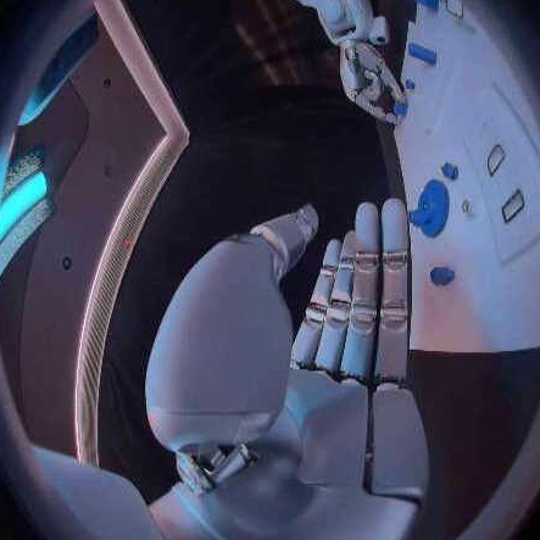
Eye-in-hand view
The surface at (335, 187) sits 752 mm from the camera.
The picture puts the surface at (270, 104) at a depth of 1176 mm.
The picture puts the surface at (172, 218) at a depth of 1124 mm.
The surface at (259, 183) appears at a camera distance of 936 mm.
Along the camera's viewing axis, the surface at (271, 138) is 1036 mm out.
Of the surface at (159, 146) and the surface at (290, 111), the lower depth value goes to the surface at (290, 111).
The surface at (259, 183) and the surface at (172, 218) sit about 715 mm from each other.
